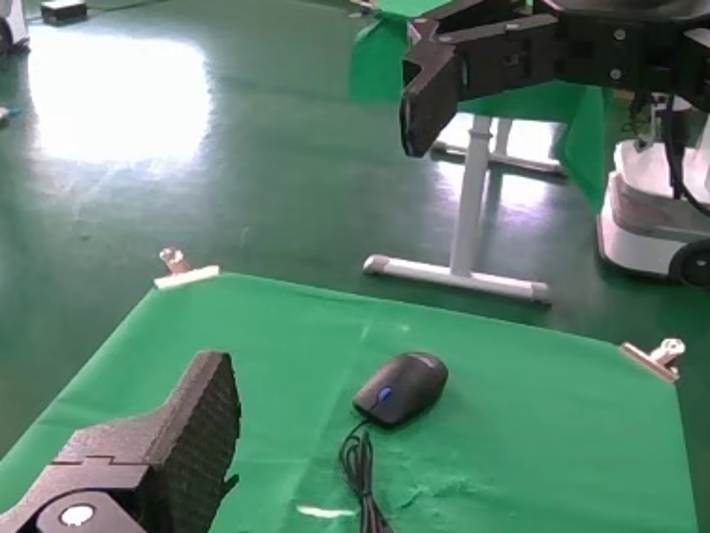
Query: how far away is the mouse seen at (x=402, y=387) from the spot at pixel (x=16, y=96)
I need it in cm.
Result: Measured in 3D, the distance from the spot at pixel (x=16, y=96) to the mouse seen at (x=402, y=387) is 314.5 centimeters.
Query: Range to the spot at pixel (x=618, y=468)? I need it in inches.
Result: The z-distance from the camera to the spot at pixel (x=618, y=468) is 29.5 inches.
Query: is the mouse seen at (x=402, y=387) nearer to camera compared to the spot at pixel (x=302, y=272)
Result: Yes
